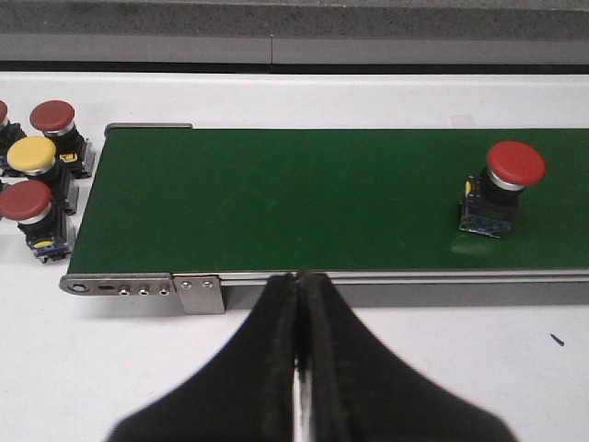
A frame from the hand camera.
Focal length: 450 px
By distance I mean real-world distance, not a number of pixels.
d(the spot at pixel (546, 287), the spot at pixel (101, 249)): 38.1 centimetres
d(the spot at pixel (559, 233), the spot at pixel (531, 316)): 8.2 centimetres
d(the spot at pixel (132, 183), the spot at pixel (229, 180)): 8.0 centimetres
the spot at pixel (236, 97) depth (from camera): 54.1 centimetres
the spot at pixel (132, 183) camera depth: 37.8 centimetres
